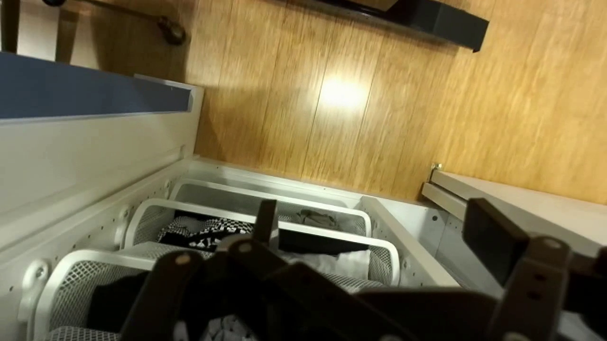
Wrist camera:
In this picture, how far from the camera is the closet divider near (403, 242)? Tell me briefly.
23.6 inches or so.
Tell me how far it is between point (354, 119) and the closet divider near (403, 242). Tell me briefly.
~17.4 inches
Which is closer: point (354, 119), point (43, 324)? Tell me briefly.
point (43, 324)
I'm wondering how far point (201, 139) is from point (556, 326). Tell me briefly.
Roughly 37.1 inches in a straight line.
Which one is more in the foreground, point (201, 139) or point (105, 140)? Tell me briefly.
Point (105, 140) is closest.
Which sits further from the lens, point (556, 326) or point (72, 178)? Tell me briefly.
Point (72, 178) is more distant.
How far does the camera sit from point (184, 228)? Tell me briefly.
That's 22.4 inches.
